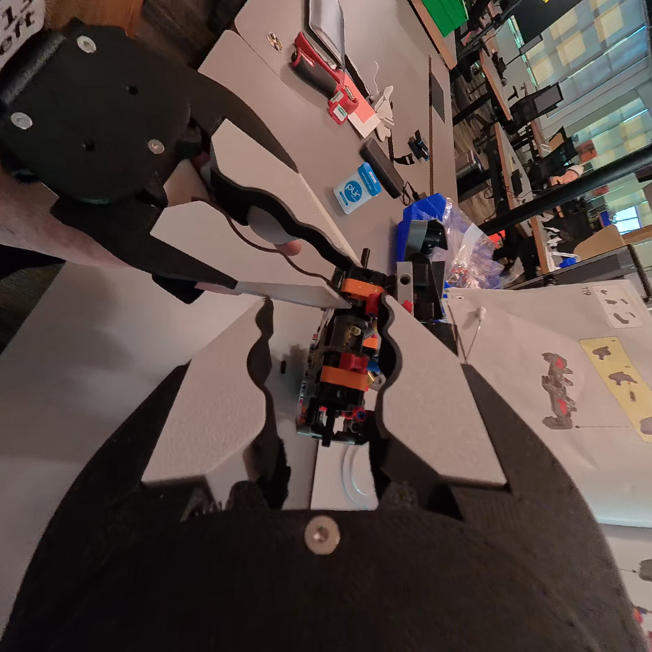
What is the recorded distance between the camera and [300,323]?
407 millimetres

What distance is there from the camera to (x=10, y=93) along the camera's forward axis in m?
0.108

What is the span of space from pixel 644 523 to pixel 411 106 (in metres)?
1.112

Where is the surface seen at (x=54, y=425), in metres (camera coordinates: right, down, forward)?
(-0.201, 0.074, 0.221)

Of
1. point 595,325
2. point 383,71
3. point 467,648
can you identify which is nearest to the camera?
point 467,648

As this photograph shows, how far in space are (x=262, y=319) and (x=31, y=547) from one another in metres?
0.243

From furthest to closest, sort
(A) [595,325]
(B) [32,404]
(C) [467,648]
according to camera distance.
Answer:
(A) [595,325] → (B) [32,404] → (C) [467,648]

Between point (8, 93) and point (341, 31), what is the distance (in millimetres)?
864

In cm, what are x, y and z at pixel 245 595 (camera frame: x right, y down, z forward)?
(-1.2, 3.9, 4.3)

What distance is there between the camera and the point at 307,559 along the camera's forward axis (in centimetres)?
4.6

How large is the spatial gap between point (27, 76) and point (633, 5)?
8.544m

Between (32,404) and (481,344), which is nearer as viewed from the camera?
(32,404)

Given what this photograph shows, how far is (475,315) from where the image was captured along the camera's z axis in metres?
0.339

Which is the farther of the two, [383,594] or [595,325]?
[595,325]

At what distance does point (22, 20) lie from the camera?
98 millimetres

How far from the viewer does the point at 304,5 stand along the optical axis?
0.649 meters

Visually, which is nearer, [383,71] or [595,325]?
[595,325]

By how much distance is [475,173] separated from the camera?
306.5cm

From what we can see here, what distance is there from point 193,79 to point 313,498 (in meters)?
0.382

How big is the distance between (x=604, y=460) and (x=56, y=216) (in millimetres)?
380

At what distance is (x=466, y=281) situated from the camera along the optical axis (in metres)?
0.622

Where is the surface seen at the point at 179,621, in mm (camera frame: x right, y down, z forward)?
(-20, 40, 40)

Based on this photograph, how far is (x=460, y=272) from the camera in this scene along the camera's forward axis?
1.981ft
